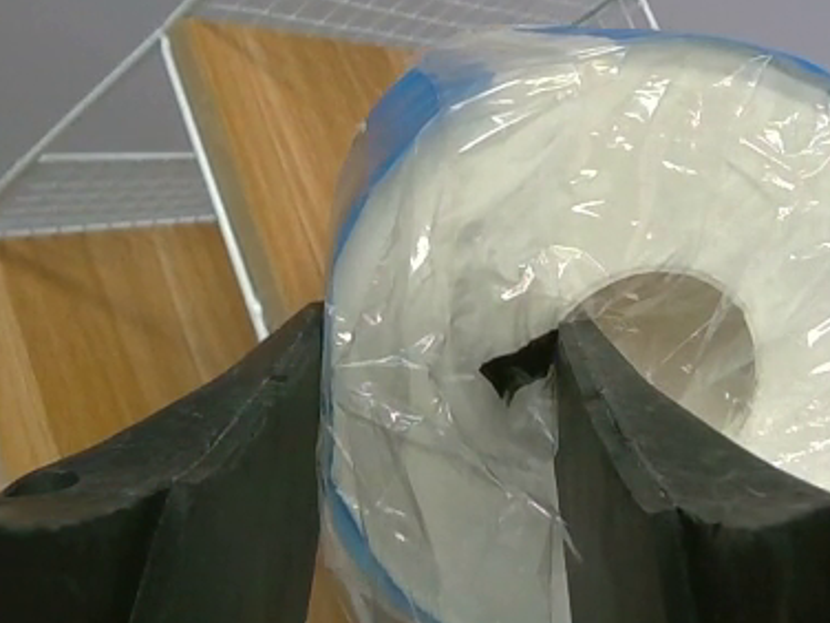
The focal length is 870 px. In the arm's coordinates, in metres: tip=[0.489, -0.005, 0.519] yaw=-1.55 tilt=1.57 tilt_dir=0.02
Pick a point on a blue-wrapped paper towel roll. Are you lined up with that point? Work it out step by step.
Blue-wrapped paper towel roll: at (745, 224)
Spot straight below the gripper: (442, 326)
Offset right in the picture ≈ 0.022 m
Offset up in the picture ≈ 0.009 m
Picture right, in the arm's axes = (cos(yaw), sin(yaw)) = (cos(-1.55), sin(-1.55)) = (0.021, -1.000)
Picture up, in the arm's axes = (-sin(yaw), cos(yaw)) = (1.000, 0.021)
Move = offset right · picture right + offset up · picture up = 0.022 · (0.021, -1.000) + 0.009 · (1.000, 0.021) = (0.009, -0.022) m
New position = tip + move = (0.489, -0.005) + (0.009, -0.022) = (0.498, -0.027) m
Distance to move = √(0.009² + (-0.022)²) = 0.024 m
Lined up (within 0.02 m)? 0.024 ≥ 0.02, so no
